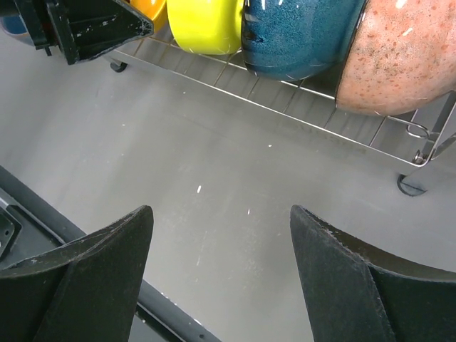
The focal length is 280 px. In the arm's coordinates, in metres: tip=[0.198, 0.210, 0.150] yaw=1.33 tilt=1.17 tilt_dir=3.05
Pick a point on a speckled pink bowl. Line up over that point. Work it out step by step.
Speckled pink bowl: pixel (400, 68)
Going straight down, the gripper lands at: (269, 229)
Offset right in the picture ≈ 0.096 m
Offset up in the picture ≈ 0.068 m
Picture right, in the arm's axes = (cos(yaw), sin(yaw)) = (cos(1.33), sin(1.33)) = (0.238, 0.971)
Picture up, in the arm's axes = (-sin(yaw), cos(yaw)) = (-0.971, 0.238)
Move = offset right · picture right + offset up · picture up = 0.096 · (0.238, 0.971) + 0.068 · (-0.971, 0.238) = (-0.043, 0.109) m
Target = tip + move = (0.198, 0.210) + (-0.043, 0.109) = (0.155, 0.319) m
Distance to move = √((-0.043)² + 0.109²) = 0.117 m
Lined up before the move (within 0.02 m)? 0.117 ≥ 0.02, so no
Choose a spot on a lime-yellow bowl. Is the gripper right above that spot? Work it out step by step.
Lime-yellow bowl: pixel (204, 26)
Going straight down, the gripper lands at: (269, 229)
Offset right in the picture ≈ -0.025 m
Offset up in the picture ≈ 0.152 m
Picture right, in the arm's axes = (cos(yaw), sin(yaw)) = (cos(1.33), sin(1.33)) = (0.238, 0.971)
Picture up, in the arm's axes = (-sin(yaw), cos(yaw)) = (-0.971, 0.238)
Move = offset right · picture right + offset up · picture up = -0.025 · (0.238, 0.971) + 0.152 · (-0.971, 0.238) = (-0.154, 0.012) m
Target = tip + move = (0.198, 0.210) + (-0.154, 0.012) = (0.044, 0.222) m
Distance to move = √((-0.154)² + 0.012²) = 0.154 m
Lined up (within 0.02 m)? 0.154 ≥ 0.02, so no
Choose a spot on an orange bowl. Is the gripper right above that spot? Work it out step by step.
Orange bowl: pixel (159, 12)
Going straight down, the gripper lands at: (269, 229)
Offset right in the picture ≈ -0.081 m
Offset up in the picture ≈ 0.201 m
Picture right, in the arm's axes = (cos(yaw), sin(yaw)) = (cos(1.33), sin(1.33)) = (0.238, 0.971)
Picture up, in the arm's axes = (-sin(yaw), cos(yaw)) = (-0.971, 0.238)
Move = offset right · picture right + offset up · picture up = -0.081 · (0.238, 0.971) + 0.201 · (-0.971, 0.238) = (-0.214, -0.031) m
Target = tip + move = (0.198, 0.210) + (-0.214, -0.031) = (-0.016, 0.179) m
Distance to move = √((-0.214)² + (-0.031)²) = 0.216 m
Lined up (within 0.02 m)? 0.216 ≥ 0.02, so no
